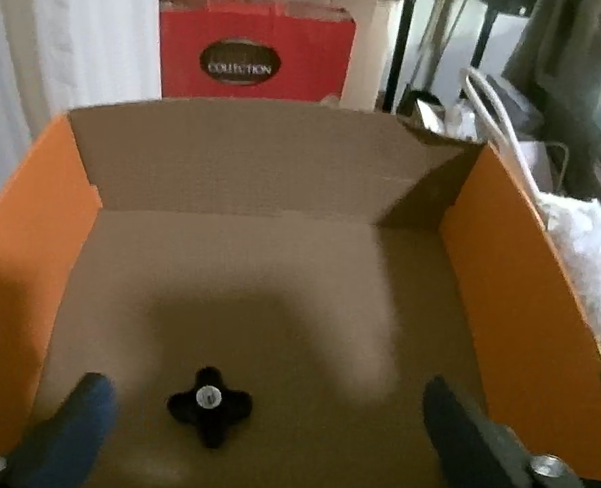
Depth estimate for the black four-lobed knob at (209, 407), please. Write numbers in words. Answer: Twenty centimetres
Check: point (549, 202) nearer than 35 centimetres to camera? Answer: Yes
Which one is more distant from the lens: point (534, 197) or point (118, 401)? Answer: Point (534, 197)
